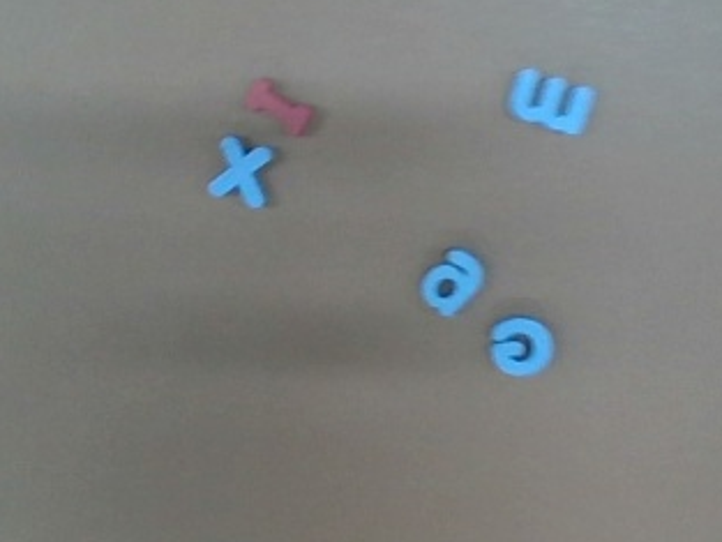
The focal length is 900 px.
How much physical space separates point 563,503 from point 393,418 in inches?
4.37

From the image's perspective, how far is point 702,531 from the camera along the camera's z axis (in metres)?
0.492

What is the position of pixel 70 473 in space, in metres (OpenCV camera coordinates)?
(-0.174, 0.123, 0.548)

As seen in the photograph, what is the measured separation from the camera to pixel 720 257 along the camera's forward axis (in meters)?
0.458

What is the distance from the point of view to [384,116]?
0.471 meters

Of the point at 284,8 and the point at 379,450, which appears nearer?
the point at 284,8

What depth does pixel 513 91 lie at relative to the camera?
0.455 m

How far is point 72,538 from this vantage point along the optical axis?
558 millimetres

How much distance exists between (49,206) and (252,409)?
0.158 meters

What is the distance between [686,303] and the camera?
1.529 feet

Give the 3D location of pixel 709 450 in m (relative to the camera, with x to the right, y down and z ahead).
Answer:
(0.196, 0.101, 0.481)

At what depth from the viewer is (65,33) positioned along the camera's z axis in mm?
488

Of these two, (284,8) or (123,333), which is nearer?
(284,8)

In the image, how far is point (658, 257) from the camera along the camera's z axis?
46.3cm

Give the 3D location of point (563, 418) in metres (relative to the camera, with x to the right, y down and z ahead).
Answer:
(0.115, 0.083, 0.491)

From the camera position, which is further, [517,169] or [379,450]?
[379,450]

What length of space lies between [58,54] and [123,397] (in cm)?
19.3

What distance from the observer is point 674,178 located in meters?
0.453

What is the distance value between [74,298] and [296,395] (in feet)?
0.447

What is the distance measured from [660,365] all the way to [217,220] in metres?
0.255

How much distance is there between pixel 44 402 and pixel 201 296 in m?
0.120
